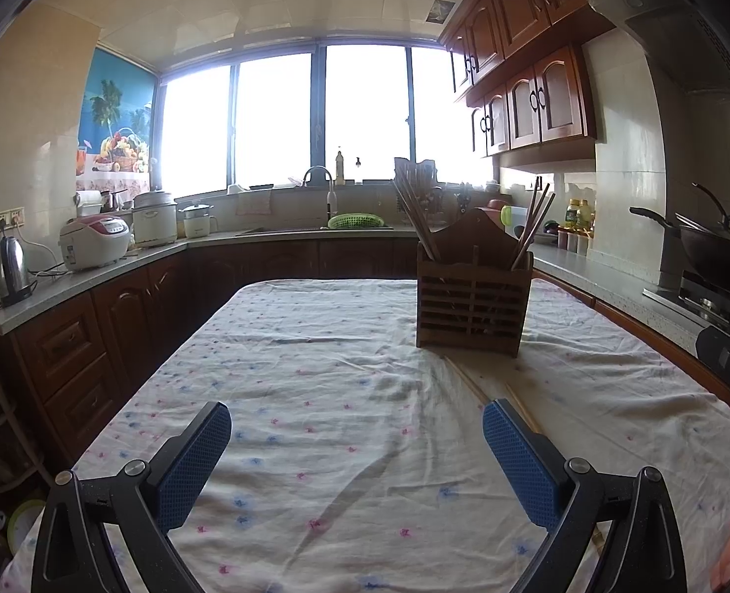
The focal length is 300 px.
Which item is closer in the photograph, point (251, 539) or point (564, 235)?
point (251, 539)

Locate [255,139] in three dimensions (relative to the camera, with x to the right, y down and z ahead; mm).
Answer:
(-869, -1286, 2120)

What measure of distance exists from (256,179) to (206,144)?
59.1 cm

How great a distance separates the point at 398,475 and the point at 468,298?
0.251m

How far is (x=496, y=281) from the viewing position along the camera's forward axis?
369 mm

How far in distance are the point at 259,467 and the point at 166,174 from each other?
2828mm

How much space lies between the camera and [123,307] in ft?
3.283

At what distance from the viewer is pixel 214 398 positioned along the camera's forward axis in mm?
300

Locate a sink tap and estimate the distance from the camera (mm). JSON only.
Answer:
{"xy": [330, 186], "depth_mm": 1910}

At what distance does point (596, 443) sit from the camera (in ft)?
0.667

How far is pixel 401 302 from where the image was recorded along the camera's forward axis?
0.609 m

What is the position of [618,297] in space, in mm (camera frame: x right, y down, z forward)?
(536, -9, 478)

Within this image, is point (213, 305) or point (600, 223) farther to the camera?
point (213, 305)

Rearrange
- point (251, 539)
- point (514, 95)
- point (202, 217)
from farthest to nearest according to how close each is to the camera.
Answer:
1. point (202, 217)
2. point (514, 95)
3. point (251, 539)

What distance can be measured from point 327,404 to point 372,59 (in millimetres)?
2604

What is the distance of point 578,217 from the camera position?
4.015 ft

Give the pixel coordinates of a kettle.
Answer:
(12, 271)

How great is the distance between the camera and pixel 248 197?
2.043 meters

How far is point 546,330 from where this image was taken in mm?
451
